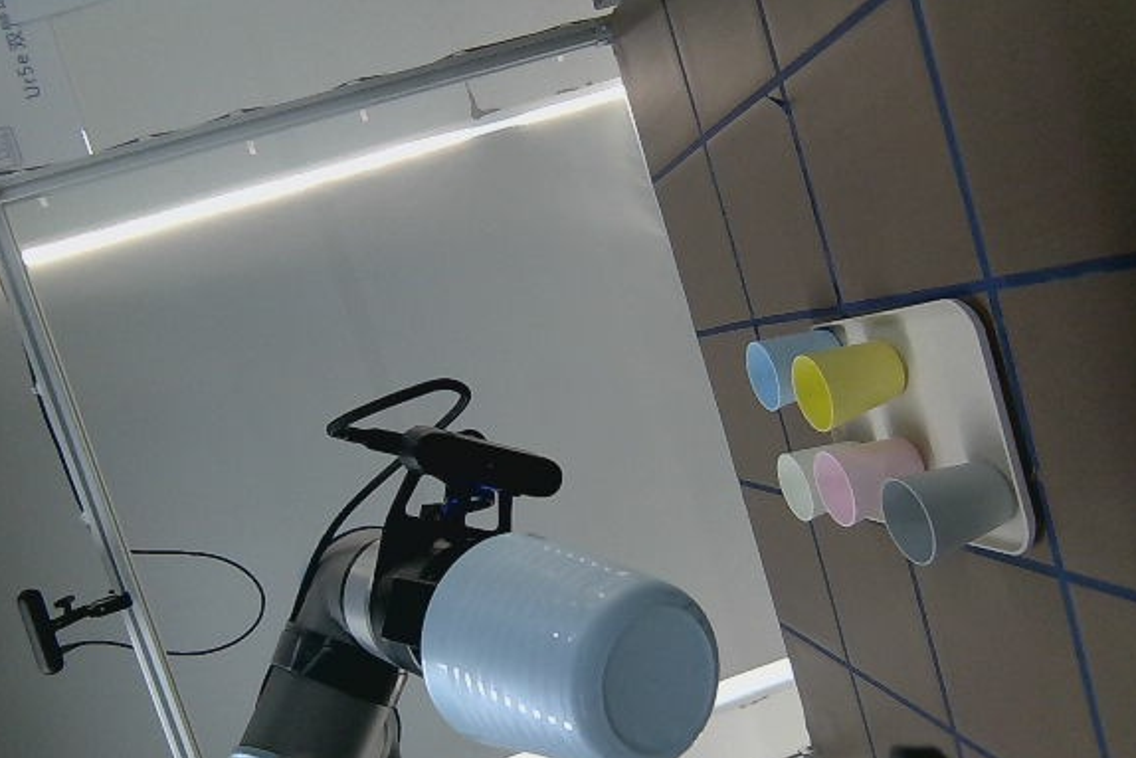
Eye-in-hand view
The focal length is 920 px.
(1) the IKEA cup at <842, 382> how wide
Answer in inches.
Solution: 2.5 in
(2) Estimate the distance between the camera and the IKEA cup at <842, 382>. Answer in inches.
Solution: 33.3 in
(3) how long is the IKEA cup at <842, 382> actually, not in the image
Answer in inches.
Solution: 3.9 in
